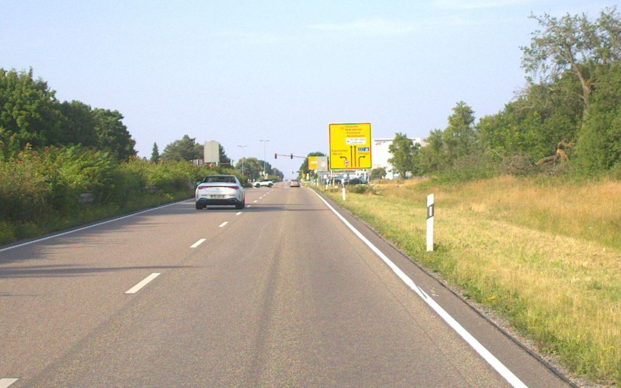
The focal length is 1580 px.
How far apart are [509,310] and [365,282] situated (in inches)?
158

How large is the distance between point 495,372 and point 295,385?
174cm

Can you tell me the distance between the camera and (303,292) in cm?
1991

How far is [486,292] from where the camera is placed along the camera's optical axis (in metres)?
19.6

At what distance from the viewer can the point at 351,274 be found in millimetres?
23338

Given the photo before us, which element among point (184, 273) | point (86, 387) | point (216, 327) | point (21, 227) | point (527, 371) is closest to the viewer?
point (86, 387)

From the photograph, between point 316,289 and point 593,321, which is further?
point 316,289

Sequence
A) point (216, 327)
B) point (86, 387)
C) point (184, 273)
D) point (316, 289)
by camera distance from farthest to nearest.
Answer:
point (184, 273) → point (316, 289) → point (216, 327) → point (86, 387)

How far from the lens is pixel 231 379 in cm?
1171

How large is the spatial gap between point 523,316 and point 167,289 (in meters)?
5.25

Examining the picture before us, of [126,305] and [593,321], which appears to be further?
[126,305]

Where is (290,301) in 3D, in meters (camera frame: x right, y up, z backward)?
(-0.24, -1.26, -18.80)

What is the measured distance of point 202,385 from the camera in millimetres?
11419

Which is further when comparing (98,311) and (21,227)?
(21,227)

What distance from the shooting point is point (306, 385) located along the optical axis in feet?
37.4

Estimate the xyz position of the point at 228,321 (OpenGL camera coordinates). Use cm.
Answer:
(-84, -129, -1609)

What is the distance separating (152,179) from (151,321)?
52.4m

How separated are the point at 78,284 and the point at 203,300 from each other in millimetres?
3129

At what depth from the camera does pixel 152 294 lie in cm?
1956

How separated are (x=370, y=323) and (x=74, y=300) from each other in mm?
4262

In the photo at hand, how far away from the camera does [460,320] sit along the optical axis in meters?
16.4

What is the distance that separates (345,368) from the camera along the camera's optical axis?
12.3m

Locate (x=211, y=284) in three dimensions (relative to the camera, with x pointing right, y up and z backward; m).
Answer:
(-1.34, -1.21, -21.40)
